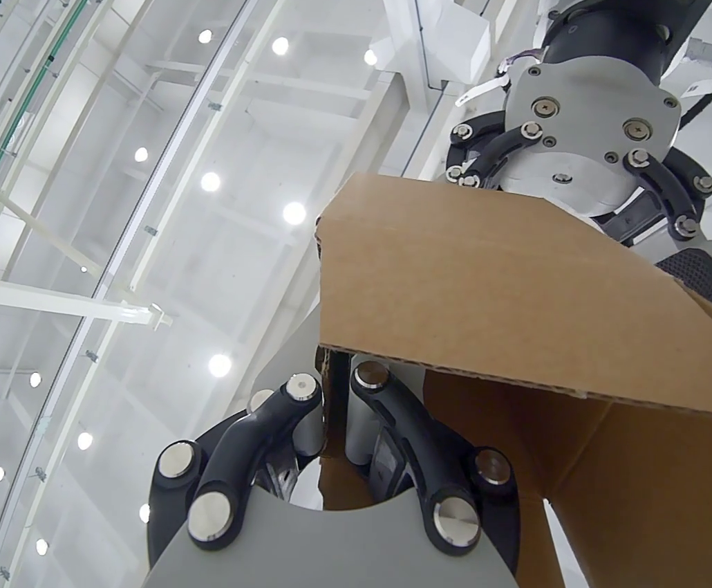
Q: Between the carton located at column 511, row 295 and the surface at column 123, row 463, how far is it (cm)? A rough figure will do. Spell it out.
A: Five hundred six centimetres
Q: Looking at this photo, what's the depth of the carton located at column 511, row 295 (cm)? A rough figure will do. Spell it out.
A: Seven centimetres
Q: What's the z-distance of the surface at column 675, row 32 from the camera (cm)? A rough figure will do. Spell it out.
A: Fourteen centimetres
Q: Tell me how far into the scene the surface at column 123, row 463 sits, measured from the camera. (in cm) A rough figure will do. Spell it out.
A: Three hundred seventy-eight centimetres
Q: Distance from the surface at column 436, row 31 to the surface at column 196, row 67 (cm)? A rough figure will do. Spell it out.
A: Two hundred seventy-nine centimetres
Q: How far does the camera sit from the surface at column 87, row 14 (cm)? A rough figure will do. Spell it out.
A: Three hundred twenty-eight centimetres
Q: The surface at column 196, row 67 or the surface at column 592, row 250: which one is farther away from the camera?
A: The surface at column 196, row 67
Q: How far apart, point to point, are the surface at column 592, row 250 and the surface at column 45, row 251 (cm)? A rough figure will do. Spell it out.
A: Five hundred eight centimetres
